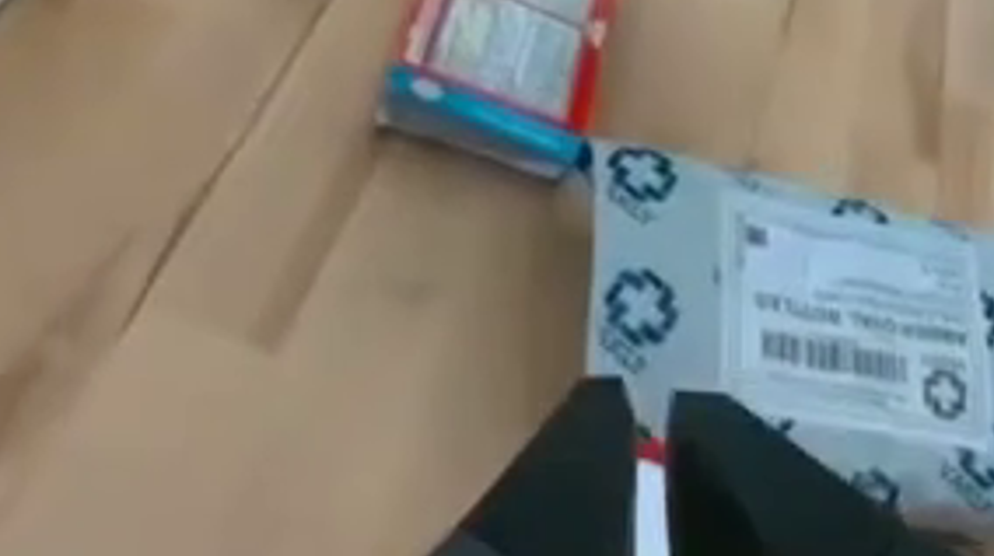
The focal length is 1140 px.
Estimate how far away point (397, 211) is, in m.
0.410
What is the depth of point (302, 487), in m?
0.339
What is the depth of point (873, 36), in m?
0.582
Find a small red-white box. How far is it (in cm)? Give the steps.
Position in the image: (495, 68)
Endpoints: (419, 2), (598, 61)
Apparent span = sqrt((598 - 419)^2 + (61 - 2)^2) = 188 px
Actual span ≈ 7.4 cm
Distance = focal length * actual span / apparent span = 1140 * 7.4 / 188 = 44.9 cm
